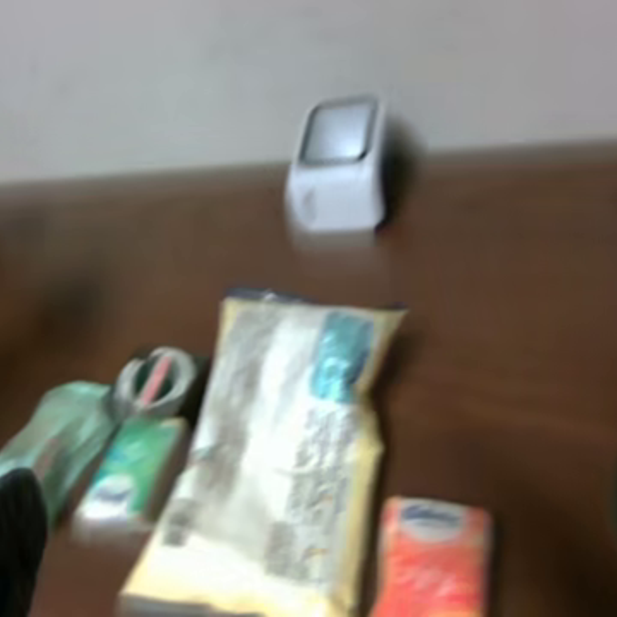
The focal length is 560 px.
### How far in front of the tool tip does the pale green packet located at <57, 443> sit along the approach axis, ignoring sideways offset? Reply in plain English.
Roughly 25.1cm.

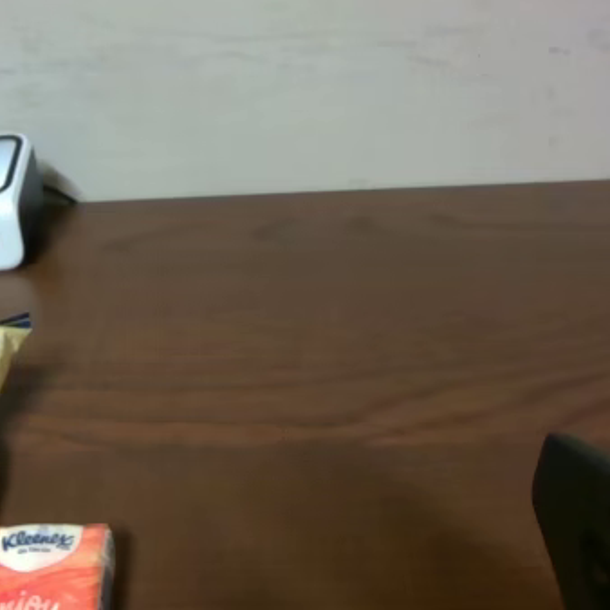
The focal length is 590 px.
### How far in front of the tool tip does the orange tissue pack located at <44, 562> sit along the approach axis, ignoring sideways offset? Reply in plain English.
Roughly 8.9cm.

